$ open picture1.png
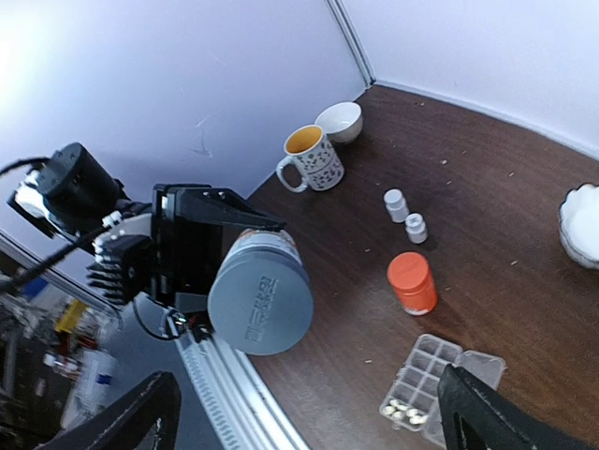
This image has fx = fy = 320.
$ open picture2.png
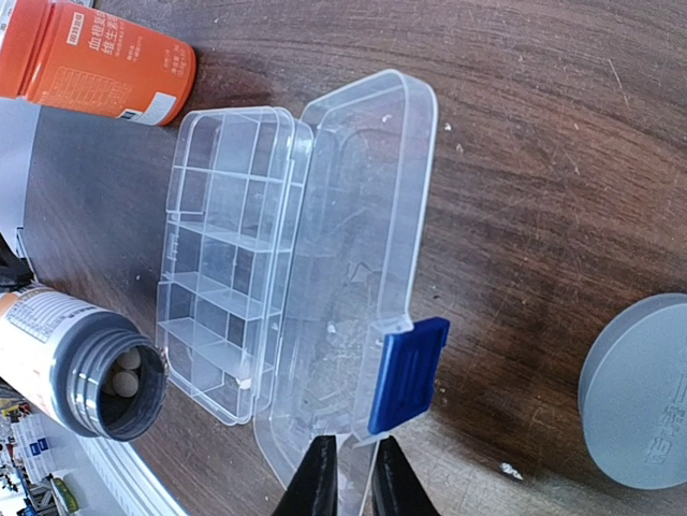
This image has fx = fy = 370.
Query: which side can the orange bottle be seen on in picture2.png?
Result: left
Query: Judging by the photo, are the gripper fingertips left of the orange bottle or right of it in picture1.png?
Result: left
